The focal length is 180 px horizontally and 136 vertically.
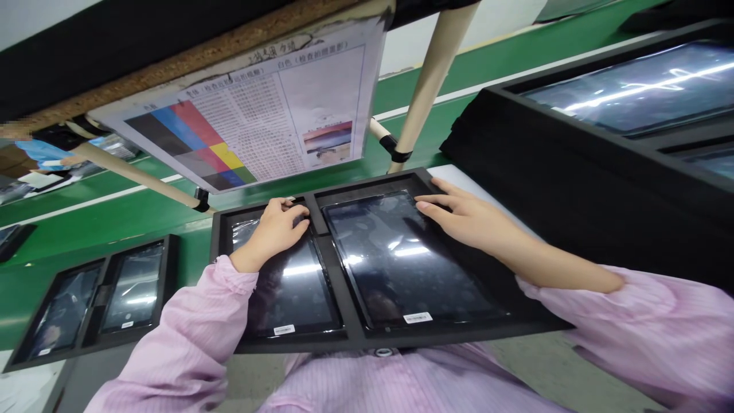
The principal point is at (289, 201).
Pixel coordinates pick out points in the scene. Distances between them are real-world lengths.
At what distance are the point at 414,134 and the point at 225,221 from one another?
427mm

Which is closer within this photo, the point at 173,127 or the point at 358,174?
the point at 173,127

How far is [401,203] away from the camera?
0.315m

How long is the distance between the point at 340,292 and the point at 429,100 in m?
0.368

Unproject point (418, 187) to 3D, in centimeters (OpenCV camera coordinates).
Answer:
(24.1, -3.4, 33.3)

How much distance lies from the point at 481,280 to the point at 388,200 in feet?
0.590

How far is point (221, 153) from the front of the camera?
268 mm

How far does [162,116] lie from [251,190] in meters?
0.484

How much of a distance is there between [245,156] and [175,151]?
96 millimetres

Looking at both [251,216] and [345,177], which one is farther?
[345,177]

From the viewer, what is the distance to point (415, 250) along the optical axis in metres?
0.269

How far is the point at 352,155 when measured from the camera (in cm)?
32.0

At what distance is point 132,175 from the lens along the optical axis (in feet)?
1.053

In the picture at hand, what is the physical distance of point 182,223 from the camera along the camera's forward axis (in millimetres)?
605

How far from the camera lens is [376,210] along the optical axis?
31.8 centimetres

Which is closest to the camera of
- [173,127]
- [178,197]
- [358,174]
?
[173,127]

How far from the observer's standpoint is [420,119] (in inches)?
10.44

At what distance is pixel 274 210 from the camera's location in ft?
1.014

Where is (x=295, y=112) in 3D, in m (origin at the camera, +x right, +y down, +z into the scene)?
(0.008, -0.151, 0.225)

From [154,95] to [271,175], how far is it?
203 millimetres

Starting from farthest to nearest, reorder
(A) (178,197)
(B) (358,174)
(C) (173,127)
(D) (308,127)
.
1. (B) (358,174)
2. (A) (178,197)
3. (D) (308,127)
4. (C) (173,127)

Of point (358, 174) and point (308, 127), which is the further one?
point (358, 174)

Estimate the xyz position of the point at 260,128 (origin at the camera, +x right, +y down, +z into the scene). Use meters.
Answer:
(-0.037, -0.130, 0.237)
